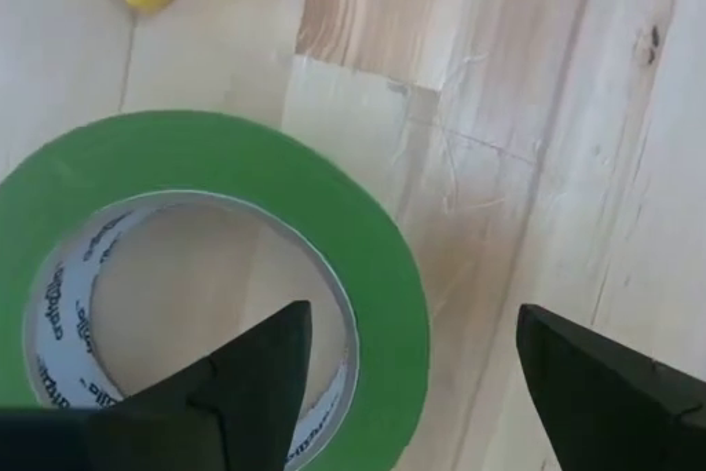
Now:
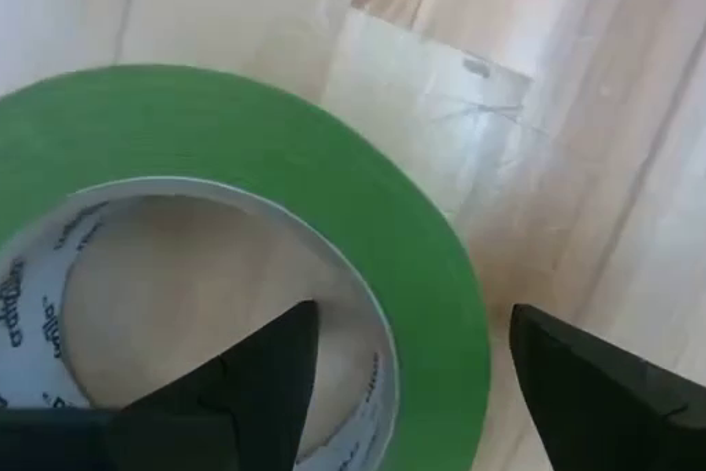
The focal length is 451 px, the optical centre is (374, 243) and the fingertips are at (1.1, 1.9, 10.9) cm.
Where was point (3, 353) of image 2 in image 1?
[50, 344]
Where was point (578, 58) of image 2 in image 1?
[475, 72]
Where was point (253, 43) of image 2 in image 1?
[222, 87]
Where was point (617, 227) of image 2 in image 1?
[529, 201]
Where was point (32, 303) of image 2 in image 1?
[68, 305]
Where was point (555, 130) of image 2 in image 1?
[467, 129]
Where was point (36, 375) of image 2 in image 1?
[75, 364]
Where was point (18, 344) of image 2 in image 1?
[60, 338]
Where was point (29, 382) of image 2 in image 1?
[70, 368]
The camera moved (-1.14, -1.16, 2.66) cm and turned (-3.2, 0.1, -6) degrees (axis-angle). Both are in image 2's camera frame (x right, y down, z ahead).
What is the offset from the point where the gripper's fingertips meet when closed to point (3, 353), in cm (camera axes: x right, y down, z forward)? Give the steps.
Match in image 1: (50, 344)
Lens distortion: small
Without the rotation = (50, 344) rotated by (3.2, -0.1, 6) degrees = (44, 284)
Shift in y = 284 - 353 = -69 px
Pixels from centre = 284 - 243 = 41 px
Depth = (focal length * move down - pixels from centre * move ahead) / shift = (451 * (-1.16) - 41 * 2.66) / (-69) = (-523.16 - 109.06) / (-69) = -632.22 / (-69) = 9.2 cm
Right of the camera ~ -7.7 cm
Down from the camera ~ 2.3 cm
Offset = (right, down, depth) - fingertips = (-7.7, 2.3, 9.2) - (1.1, 1.9, 10.9) = (-8.8, 0.4, -1.7) cm
Between the fingers? no
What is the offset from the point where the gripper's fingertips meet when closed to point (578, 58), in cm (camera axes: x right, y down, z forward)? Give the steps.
Match in image 1: (475, 72)
Lens distortion: small
Without the rotation = (475, 72) rotated by (3.2, -0.1, 6) degrees = (495, 55)
Shift in x = 495 - 578 = -83 px
Pixels from centre = 495 - 374 = 121 px
Depth = (focal length * move right - pixels from centre * move ahead) / shift = (451 * (-1.14) - 121 * 2.66) / (-83) = (-514.14 - 321.86) / (-83) = -836 / (-83) = 10.1 cm
Right of the camera = (x - centre x) * depth / focal length = (578 - 374) * 10.1 / 451 = 4.6 cm
Down from the camera = (y - centre y) * depth / focal length = (58 - 243) * 10.1 / 451 = -4.1 cm
Offset = (right, down, depth) - fingertips = (4.6, -4.1, 10.1) - (1.1, 1.9, 10.9) = (3.5, -6.0, -0.8) cm
Between the fingers? no
